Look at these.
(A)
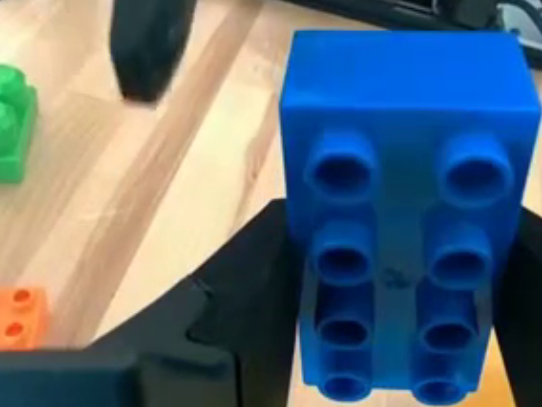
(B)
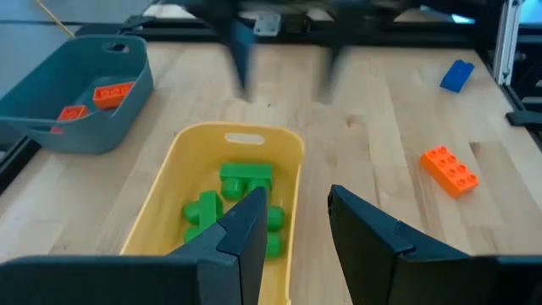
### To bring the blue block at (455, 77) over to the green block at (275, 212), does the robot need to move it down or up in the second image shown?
Down

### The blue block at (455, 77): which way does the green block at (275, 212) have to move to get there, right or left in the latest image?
Right

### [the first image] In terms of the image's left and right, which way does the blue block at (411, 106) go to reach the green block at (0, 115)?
Left

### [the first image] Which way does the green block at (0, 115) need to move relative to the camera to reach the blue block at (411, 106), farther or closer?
Closer

